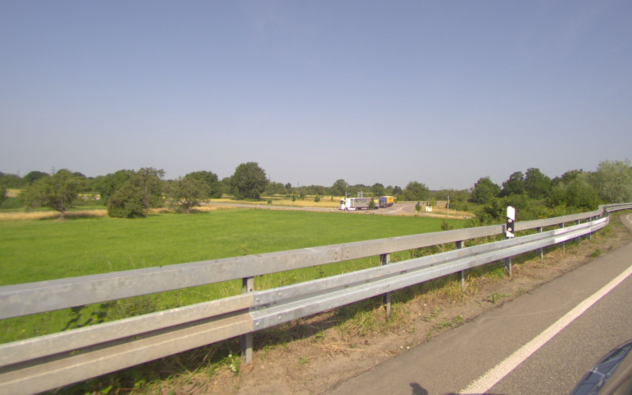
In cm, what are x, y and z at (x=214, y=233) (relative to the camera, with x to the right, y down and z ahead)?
(-1510, 511, 5321)

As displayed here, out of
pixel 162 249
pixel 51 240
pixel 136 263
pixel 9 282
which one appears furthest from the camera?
pixel 51 240

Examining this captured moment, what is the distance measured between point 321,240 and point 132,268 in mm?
25099

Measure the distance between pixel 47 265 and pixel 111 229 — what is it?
2369cm

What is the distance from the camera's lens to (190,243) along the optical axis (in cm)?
4247

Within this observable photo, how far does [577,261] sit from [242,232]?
48.9 metres

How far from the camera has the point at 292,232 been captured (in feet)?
187

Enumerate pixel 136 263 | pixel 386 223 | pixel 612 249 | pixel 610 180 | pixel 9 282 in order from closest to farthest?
pixel 612 249, pixel 9 282, pixel 136 263, pixel 610 180, pixel 386 223

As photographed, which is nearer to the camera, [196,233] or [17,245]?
[17,245]

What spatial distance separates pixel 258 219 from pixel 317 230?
2147 cm

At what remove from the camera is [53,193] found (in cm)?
6397

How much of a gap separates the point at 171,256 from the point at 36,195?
1662 inches

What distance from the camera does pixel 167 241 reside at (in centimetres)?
4369

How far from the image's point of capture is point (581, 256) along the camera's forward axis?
9.31 metres

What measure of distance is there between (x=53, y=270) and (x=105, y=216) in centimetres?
5275

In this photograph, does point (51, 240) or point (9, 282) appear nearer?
point (9, 282)

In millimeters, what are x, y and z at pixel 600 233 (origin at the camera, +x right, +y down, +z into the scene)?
(10874, 1343, 13689)

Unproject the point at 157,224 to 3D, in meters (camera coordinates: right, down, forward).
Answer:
(-26.59, 4.42, 59.56)

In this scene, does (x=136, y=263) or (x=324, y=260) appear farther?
(x=324, y=260)

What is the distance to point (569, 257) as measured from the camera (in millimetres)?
9214

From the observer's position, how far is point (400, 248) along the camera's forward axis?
44.2 metres

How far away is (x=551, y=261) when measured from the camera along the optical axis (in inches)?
339

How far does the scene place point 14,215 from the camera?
63052 millimetres
